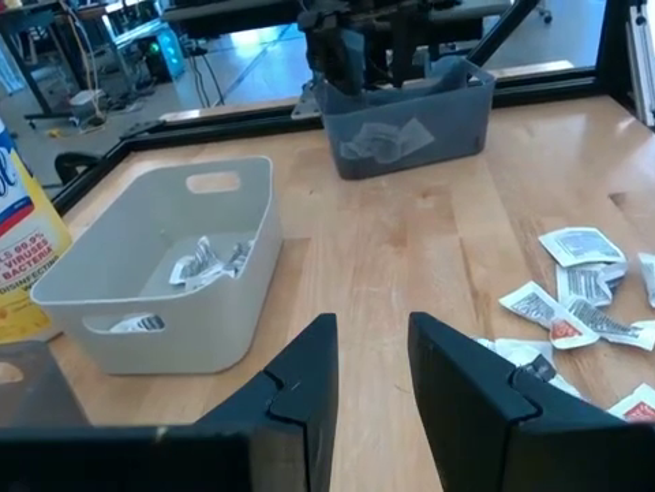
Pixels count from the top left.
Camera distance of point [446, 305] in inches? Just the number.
13.0
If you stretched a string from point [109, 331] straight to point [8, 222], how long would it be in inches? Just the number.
4.8
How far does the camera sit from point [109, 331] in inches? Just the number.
11.6
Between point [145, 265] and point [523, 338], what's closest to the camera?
point [523, 338]
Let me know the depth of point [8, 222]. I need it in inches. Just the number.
12.9
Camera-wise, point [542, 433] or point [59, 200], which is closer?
point [542, 433]
